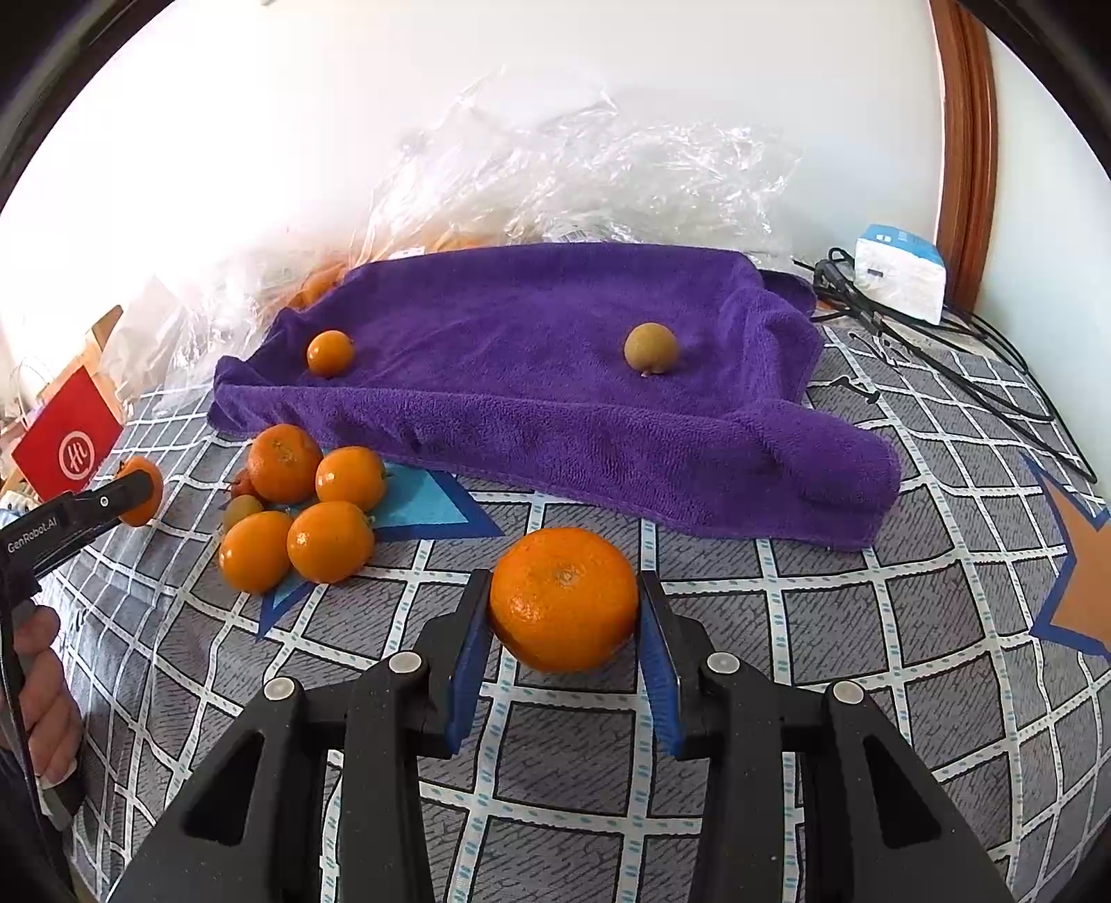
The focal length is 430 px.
> In a depth image where larger numbers mean farther from the camera, which would have the larger value, the small orange fruit @ [564, 597] or the yellowish fruit @ [650, 346]?
[A] the yellowish fruit [B] the small orange fruit
[A] the yellowish fruit
> Measuring in pixels up from the bottom edge of the photo, is the yellowish fruit @ [650, 346] at a greater height than the small orange fruit @ [564, 597]?
[A] yes [B] no
[A] yes
> If the gripper always grabs whichever remaining object is closest to the camera, would it grab the small orange fruit @ [564, 597] earlier than the yellowish fruit @ [650, 346]?
[A] no [B] yes
[B] yes
